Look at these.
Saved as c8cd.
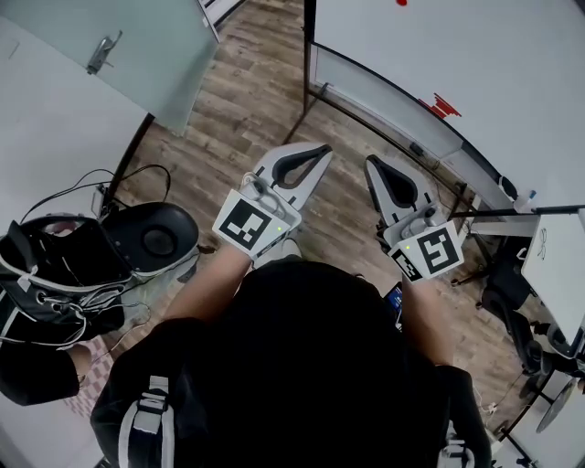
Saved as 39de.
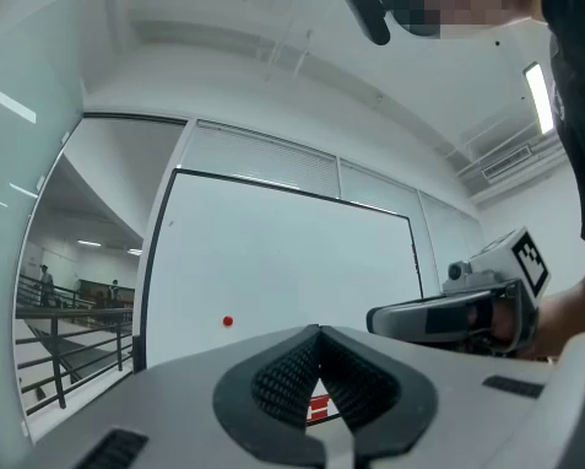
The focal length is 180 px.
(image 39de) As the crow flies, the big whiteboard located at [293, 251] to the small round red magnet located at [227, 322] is 32.9 cm.
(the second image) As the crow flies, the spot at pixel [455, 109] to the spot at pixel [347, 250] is 262.8 cm.
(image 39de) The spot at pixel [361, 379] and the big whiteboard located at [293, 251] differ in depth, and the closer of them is the spot at pixel [361, 379].
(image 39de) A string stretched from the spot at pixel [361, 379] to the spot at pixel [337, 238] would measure 72.6 cm.
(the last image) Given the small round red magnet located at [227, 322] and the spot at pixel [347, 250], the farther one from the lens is the spot at pixel [347, 250].
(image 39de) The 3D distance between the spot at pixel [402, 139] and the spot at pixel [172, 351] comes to 291.1 cm.
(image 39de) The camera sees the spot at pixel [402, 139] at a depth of 204.5 cm.
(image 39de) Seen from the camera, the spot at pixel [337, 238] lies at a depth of 77.1 cm.
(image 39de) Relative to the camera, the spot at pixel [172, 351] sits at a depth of 46.2 cm.
